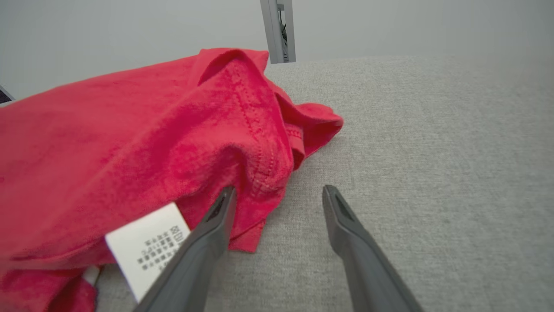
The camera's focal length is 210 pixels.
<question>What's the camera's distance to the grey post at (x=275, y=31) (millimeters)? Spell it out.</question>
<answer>five hundred six millimetres</answer>
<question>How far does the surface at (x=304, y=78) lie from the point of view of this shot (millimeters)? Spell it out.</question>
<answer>two hundred thirty-four millimetres</answer>
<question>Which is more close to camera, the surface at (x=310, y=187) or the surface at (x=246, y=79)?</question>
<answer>the surface at (x=246, y=79)</answer>
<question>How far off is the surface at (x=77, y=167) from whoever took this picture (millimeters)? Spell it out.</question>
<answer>one hundred five millimetres</answer>
